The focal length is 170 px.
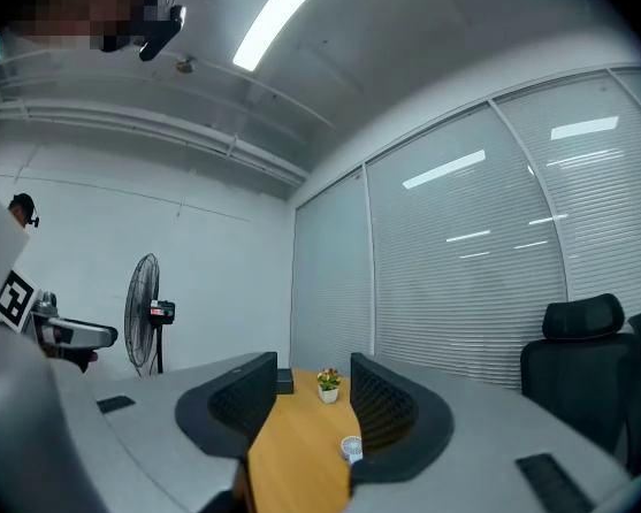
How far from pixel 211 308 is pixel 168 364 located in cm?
74.1

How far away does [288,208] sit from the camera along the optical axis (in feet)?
8.052

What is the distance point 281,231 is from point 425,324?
1.987 m

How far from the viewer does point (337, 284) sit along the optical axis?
1466 mm

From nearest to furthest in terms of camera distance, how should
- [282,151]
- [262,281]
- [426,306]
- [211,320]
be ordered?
[426,306] → [211,320] → [262,281] → [282,151]

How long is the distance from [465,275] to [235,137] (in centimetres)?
223.6

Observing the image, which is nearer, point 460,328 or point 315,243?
point 460,328

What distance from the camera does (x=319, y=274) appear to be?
167.9 cm

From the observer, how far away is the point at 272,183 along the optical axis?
2.449m

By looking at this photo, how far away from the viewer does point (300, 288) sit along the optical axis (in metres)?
1.878

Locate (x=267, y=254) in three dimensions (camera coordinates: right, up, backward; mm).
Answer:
(-664, 26, -2126)

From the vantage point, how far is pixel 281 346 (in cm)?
188.3

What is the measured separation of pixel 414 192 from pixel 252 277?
1806mm

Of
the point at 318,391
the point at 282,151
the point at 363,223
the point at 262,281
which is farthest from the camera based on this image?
the point at 282,151

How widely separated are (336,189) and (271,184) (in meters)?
1.206

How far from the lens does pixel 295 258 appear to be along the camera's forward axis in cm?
208.4

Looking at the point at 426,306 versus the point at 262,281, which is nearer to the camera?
the point at 426,306

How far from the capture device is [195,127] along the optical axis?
1300 millimetres

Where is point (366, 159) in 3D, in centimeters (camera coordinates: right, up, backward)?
(41.0, 86.9, -142.8)

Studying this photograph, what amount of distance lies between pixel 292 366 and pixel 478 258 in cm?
196.5

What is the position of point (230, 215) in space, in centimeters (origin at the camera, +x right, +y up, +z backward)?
(-109.5, 51.2, -197.1)

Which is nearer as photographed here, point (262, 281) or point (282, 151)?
point (262, 281)

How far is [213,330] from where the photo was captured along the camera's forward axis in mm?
1546
